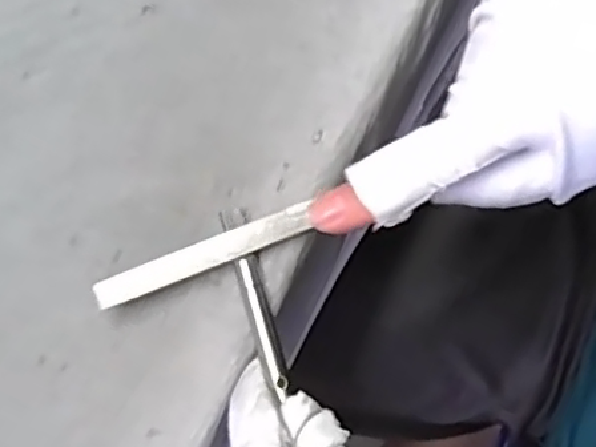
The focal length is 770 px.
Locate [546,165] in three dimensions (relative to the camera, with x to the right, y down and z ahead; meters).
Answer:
(0.079, -0.019, 0.247)

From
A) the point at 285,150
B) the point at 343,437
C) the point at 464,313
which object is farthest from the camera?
the point at 464,313

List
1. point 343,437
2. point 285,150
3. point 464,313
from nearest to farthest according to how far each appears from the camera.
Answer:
point 343,437 < point 285,150 < point 464,313

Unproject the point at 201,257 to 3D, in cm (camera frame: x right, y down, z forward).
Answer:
(-3.2, 1.1, 25.6)

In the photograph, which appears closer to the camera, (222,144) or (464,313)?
(222,144)

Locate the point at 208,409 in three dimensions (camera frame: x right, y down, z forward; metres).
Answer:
(-0.029, 0.061, 0.254)

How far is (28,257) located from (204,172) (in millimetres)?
68

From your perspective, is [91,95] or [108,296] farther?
[91,95]

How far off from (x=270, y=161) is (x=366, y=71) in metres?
0.047

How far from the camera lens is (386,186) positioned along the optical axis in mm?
248

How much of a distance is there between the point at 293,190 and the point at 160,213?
0.047 meters

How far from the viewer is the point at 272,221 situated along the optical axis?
25.8 centimetres

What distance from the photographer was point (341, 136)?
27.2 cm

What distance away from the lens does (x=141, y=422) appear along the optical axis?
0.255 meters

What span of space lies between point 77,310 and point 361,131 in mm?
117

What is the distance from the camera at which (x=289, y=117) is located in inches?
10.82

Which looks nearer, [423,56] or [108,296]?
[108,296]

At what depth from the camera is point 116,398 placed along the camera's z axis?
0.258 meters

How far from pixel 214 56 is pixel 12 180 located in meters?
0.085

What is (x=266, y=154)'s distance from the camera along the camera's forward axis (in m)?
0.272

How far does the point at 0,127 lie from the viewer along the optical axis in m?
0.282

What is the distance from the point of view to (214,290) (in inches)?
10.34

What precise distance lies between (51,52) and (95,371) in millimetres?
118
